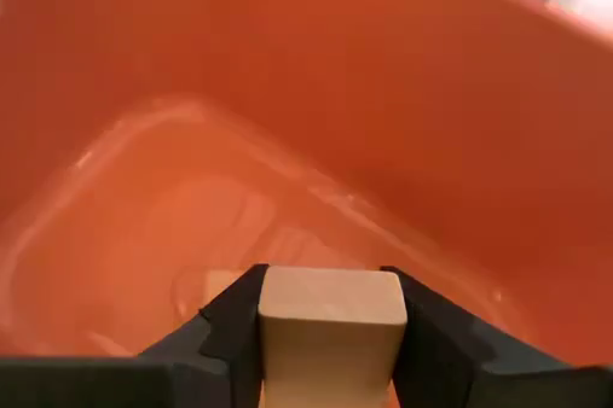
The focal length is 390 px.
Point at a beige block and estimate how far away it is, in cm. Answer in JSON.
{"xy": [331, 310], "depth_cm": 7.7}
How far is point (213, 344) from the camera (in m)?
0.063
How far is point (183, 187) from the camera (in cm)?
21.0
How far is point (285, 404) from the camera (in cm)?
9.2
